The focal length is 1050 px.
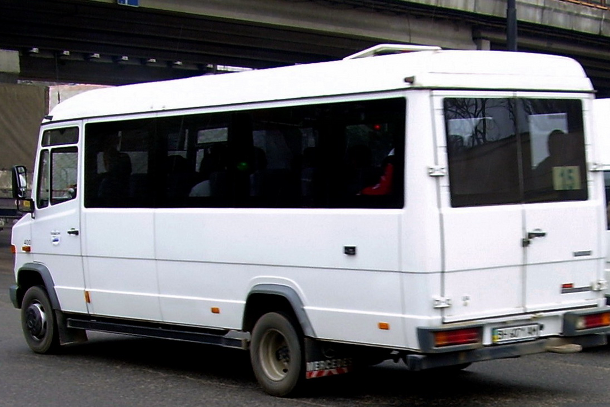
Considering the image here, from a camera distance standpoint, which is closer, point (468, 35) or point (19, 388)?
point (19, 388)

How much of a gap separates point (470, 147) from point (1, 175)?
19.8 meters

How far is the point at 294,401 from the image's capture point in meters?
8.16

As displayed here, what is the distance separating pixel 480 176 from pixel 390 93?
889 mm

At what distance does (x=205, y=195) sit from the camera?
9.09 metres

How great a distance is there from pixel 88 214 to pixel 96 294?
2.61 feet

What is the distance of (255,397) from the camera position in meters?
8.39

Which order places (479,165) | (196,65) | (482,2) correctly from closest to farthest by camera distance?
(479,165)
(482,2)
(196,65)

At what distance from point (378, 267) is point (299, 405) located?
134cm

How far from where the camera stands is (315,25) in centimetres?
3375

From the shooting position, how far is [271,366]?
8.48m

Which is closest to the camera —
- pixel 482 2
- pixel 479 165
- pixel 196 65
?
pixel 479 165

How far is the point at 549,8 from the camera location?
37669mm

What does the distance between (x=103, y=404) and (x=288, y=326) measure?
156 centimetres

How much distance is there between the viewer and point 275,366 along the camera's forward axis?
8.48 m

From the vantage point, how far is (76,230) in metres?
10.5

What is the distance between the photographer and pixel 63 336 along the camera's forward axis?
10.9m

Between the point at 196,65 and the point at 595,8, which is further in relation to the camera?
the point at 196,65

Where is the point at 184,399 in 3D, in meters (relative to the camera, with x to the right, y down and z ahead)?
(-0.96, 1.56, 8.34)

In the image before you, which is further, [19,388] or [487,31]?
[487,31]

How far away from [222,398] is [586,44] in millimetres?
36745

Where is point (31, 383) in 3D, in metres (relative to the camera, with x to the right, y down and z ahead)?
(-2.38, 1.57, 9.16)

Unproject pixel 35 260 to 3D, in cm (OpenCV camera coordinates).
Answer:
(-285, 61, 1115)
